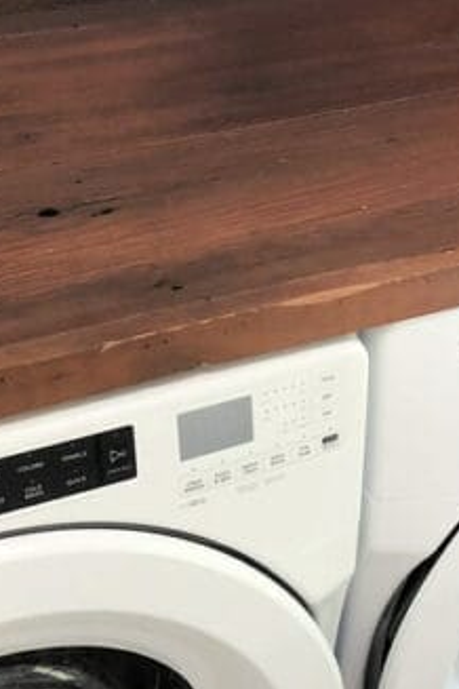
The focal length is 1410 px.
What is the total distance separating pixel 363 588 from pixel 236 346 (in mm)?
295

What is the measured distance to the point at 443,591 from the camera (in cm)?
110

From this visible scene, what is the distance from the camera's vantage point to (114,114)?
43.3 inches

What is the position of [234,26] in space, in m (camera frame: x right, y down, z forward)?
(0.00, -0.28, 1.23)

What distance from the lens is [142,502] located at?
0.92 meters

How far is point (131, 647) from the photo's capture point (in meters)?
1.02

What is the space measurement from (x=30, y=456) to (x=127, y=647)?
224 millimetres

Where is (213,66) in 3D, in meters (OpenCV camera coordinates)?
(-0.01, -0.23, 1.17)

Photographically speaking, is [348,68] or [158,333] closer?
[158,333]

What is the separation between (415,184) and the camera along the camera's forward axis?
1034 millimetres

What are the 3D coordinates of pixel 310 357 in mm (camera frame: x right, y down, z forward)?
(54, 8, 944)

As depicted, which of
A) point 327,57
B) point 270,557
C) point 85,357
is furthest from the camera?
point 327,57

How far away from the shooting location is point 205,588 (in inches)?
37.9

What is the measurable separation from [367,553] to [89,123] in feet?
1.29

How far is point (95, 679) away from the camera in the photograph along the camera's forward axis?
111 centimetres

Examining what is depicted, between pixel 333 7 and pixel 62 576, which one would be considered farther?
pixel 333 7

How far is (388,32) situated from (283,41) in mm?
96

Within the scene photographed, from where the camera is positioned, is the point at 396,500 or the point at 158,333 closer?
the point at 158,333

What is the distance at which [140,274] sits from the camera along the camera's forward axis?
36.4 inches

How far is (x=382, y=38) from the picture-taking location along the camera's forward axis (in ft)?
4.02

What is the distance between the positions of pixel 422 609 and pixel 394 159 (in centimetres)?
35

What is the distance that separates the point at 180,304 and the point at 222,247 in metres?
0.08

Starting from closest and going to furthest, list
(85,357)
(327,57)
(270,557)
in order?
(85,357)
(270,557)
(327,57)
